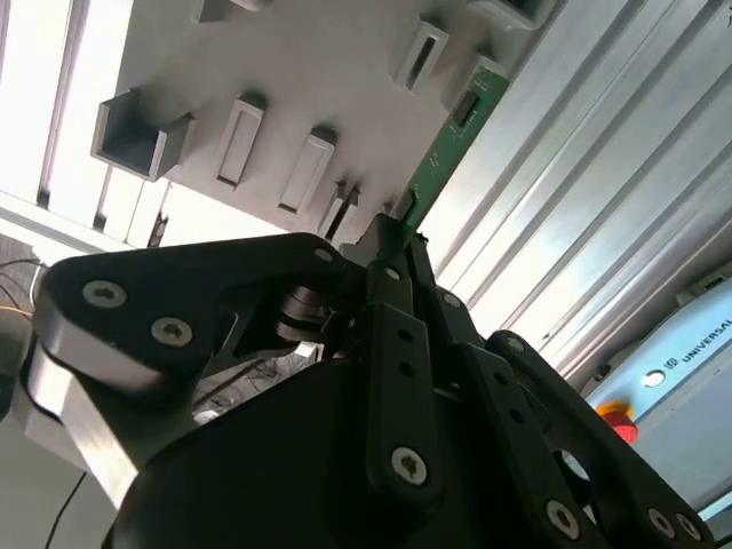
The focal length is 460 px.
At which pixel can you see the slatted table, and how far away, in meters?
(571, 195), 0.315 meters

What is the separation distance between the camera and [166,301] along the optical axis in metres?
0.080

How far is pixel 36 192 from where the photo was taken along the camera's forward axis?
12.48 inches

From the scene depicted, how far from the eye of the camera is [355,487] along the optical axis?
0.065 metres

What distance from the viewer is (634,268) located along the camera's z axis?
0.345 m

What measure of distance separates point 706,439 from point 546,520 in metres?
0.458

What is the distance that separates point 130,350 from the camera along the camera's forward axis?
68 mm

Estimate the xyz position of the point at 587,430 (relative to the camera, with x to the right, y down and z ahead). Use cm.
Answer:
(5.0, 3.6, 10.1)

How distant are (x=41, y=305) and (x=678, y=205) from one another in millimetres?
373

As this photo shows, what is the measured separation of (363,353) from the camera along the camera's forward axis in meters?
0.091

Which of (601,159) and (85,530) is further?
(85,530)

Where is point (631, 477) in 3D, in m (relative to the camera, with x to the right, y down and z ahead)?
(0.054, 0.042, 0.091)

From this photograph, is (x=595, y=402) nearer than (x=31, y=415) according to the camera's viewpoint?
No

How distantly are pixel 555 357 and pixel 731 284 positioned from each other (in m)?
0.138

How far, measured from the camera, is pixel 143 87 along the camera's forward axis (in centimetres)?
27.3

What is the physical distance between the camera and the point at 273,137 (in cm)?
28.9

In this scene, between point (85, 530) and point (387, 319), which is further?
point (85, 530)

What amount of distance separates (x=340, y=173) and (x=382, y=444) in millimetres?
252
